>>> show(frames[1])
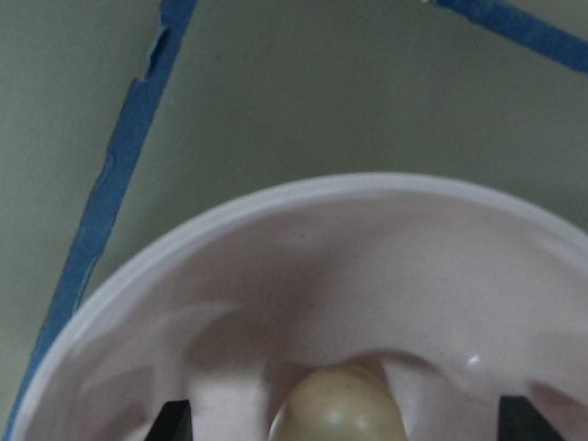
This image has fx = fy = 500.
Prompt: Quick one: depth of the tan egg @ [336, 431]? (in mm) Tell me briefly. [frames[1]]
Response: That's 139 mm.

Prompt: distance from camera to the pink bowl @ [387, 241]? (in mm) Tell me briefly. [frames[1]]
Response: Close to 159 mm.

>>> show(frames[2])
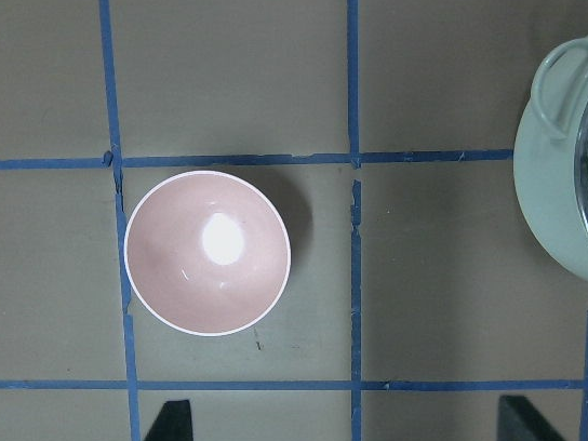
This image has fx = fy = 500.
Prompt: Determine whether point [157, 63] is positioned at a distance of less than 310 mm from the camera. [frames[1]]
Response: Yes.

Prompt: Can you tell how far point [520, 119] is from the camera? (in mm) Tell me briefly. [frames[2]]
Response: Estimated at 477 mm.

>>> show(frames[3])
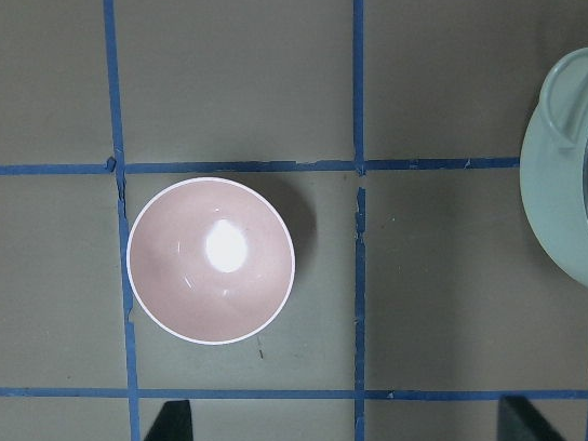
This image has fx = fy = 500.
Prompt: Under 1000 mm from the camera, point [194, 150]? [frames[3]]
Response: Yes.

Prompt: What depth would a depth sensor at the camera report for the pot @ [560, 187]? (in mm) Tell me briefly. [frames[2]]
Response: 377 mm from the camera.

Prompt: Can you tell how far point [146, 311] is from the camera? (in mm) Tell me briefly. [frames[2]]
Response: The camera is 527 mm from point [146, 311].

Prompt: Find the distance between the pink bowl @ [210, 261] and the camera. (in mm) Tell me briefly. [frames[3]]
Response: The depth is 501 mm.

